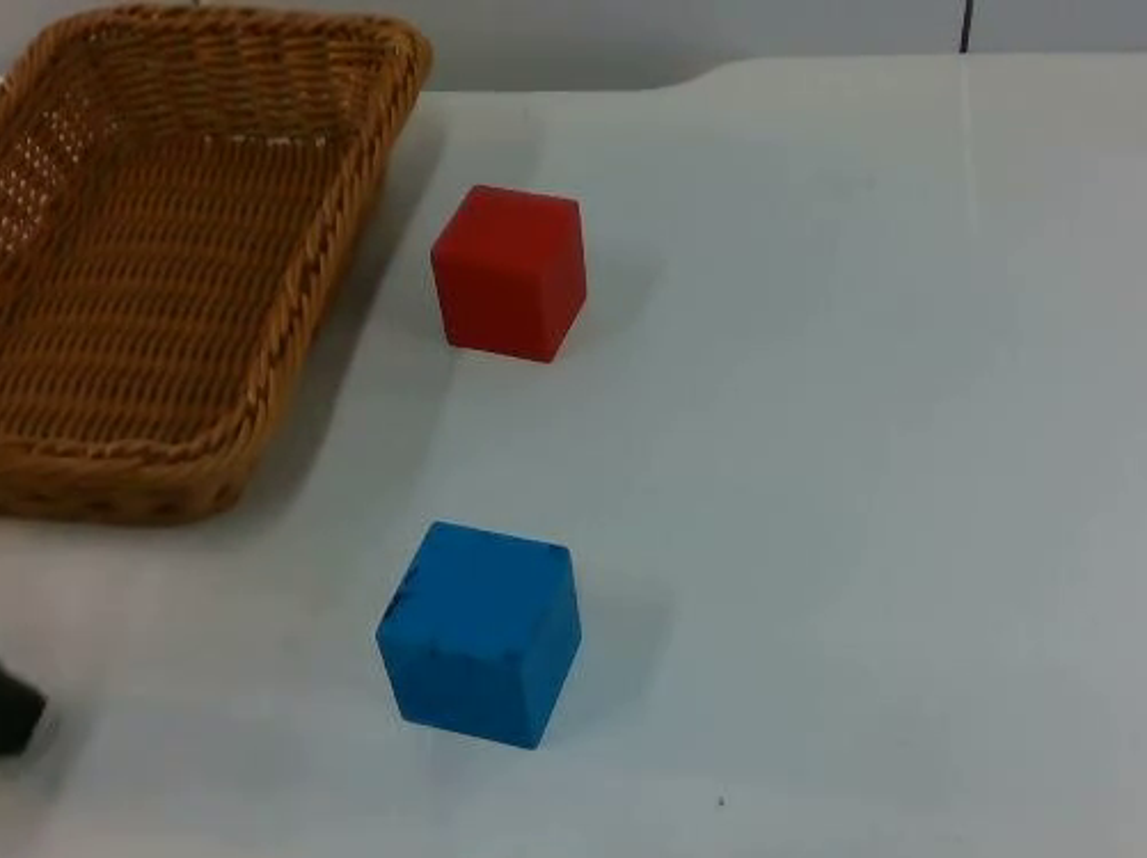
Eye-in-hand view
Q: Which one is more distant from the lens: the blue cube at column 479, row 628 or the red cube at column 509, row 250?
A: red cube
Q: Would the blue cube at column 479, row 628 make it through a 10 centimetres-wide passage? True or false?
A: true
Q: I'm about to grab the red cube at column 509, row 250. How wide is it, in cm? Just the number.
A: 6.5
